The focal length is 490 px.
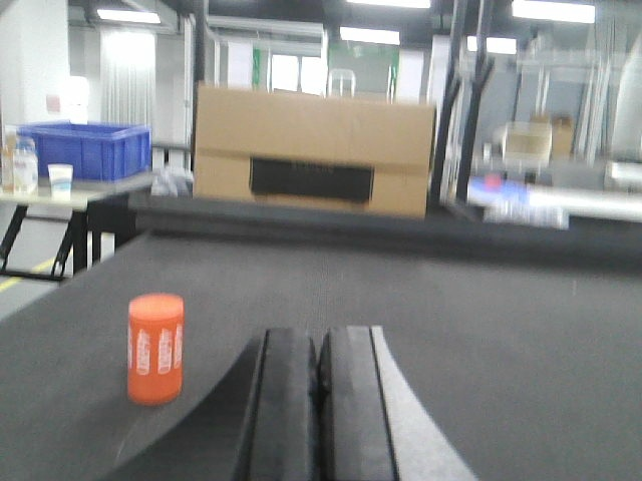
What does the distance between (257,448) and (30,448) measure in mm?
352

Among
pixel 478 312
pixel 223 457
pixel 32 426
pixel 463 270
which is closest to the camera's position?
pixel 223 457

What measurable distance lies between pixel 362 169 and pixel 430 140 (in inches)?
5.85

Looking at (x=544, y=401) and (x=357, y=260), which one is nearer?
(x=544, y=401)

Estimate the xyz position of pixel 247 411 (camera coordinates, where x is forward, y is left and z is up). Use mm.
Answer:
(81, 10, -31)

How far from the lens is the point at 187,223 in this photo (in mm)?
922

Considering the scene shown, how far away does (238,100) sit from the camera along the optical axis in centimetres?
91.4

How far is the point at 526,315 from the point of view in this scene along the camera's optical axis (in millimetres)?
669

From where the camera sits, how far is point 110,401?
0.408 m

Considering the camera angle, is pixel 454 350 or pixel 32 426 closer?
pixel 32 426

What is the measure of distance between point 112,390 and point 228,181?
54.4 centimetres

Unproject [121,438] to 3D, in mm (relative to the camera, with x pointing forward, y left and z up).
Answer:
(363, 135, -160)

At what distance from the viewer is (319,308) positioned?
640 millimetres

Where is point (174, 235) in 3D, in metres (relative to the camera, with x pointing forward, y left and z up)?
(0.937, 0.253, -0.032)

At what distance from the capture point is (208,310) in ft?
1.992

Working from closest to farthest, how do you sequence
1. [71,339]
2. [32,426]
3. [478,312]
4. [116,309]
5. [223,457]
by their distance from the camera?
[223,457] → [32,426] → [71,339] → [116,309] → [478,312]

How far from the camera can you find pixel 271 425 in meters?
0.079

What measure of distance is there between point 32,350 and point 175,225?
0.454 m

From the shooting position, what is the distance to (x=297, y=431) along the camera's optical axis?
78 millimetres

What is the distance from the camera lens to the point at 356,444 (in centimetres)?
7.5

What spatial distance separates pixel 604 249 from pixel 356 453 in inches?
38.03

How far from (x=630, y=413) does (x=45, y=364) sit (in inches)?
21.05
